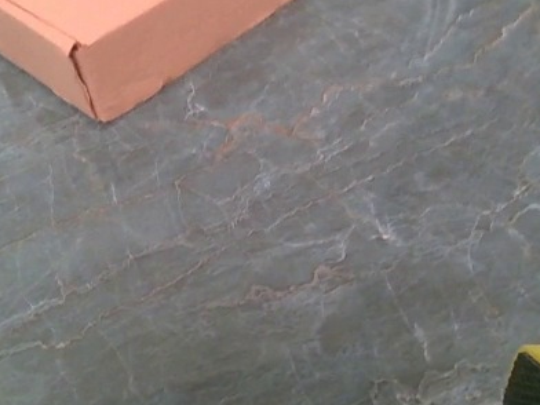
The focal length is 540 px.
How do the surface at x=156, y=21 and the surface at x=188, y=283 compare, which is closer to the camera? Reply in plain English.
Comparing the surface at x=156, y=21 with the surface at x=188, y=283, the nearer to the camera is the surface at x=188, y=283.

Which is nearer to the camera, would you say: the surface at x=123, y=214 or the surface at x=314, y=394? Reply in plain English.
Weighing the surface at x=123, y=214 against the surface at x=314, y=394 for camera distance, the nearer is the surface at x=314, y=394.

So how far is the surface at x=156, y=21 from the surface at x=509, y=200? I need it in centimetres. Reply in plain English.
The surface at x=156, y=21 and the surface at x=509, y=200 are 16.1 cm apart.

